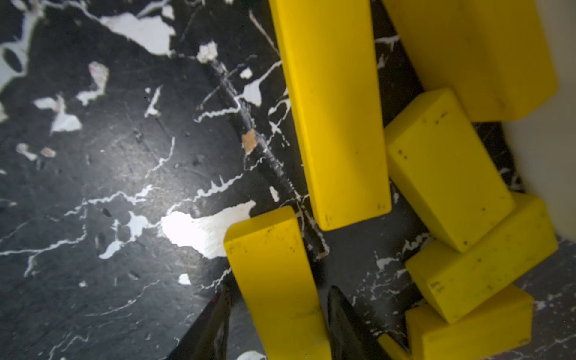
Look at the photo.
Suppose a gust pushed the yellow bar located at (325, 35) rightward in the camera's view. Would that bring it nearer to the yellow cube located at (475, 44) side to side?

yes

Which way does the yellow bar slide in the picture if it's pulled toward the yellow cube located at (475, 44), right or left?

right

